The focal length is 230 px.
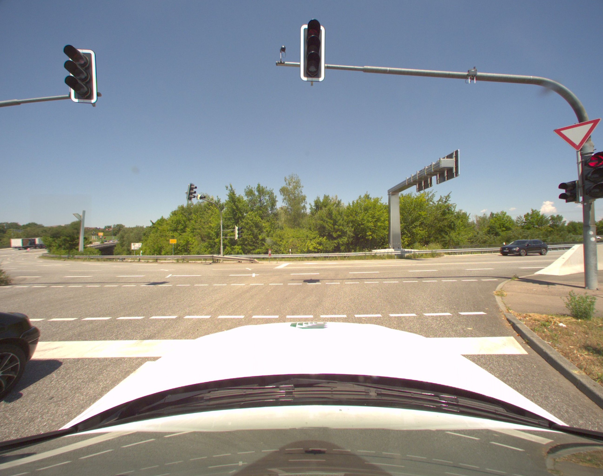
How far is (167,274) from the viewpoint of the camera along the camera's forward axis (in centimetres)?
1252

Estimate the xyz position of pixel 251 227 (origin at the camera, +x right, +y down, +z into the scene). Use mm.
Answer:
(-7308, -1252, 30523)

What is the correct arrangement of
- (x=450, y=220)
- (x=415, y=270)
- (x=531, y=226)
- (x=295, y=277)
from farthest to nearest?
(x=531, y=226) > (x=450, y=220) > (x=415, y=270) > (x=295, y=277)

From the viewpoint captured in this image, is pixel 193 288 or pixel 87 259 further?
pixel 87 259

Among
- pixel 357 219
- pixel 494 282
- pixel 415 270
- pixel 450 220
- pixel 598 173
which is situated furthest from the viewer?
pixel 450 220

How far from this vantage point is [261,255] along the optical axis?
27.2 metres

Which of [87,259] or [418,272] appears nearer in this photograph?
[418,272]

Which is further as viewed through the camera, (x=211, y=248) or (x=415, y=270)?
(x=211, y=248)

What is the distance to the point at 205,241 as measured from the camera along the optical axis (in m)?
34.5

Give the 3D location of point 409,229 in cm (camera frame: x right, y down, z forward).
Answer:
(1461, -95, 3182)

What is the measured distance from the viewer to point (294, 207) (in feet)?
122

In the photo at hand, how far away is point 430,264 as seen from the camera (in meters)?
15.0

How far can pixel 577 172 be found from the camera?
616 cm

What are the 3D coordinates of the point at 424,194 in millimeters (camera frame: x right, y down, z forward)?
(16631, -5807, 31661)

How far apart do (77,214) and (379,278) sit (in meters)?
47.9

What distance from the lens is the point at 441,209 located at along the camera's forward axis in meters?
30.3

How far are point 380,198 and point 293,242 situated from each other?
12.4 m

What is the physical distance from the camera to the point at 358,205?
28.7 meters

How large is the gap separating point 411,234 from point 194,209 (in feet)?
121

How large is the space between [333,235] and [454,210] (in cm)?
1970

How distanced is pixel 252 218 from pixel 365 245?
49.6 feet

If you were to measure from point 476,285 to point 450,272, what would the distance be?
3496 mm

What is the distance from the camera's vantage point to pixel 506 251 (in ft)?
77.1
